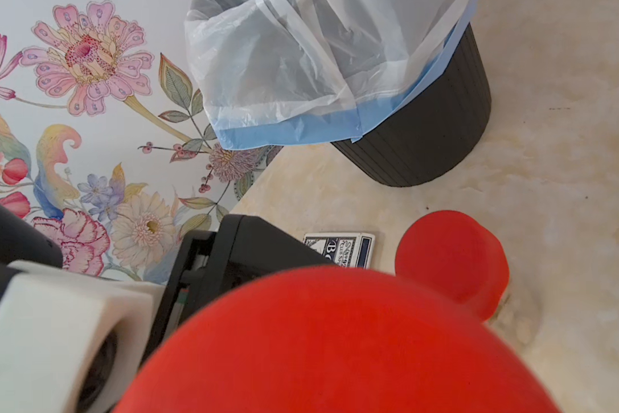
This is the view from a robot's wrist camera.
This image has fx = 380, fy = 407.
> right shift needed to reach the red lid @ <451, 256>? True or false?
true
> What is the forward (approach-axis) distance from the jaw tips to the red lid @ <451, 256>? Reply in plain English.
Looking down the gripper's axis, the fingertips are behind the red lid @ <451, 256> by 14.0 cm.
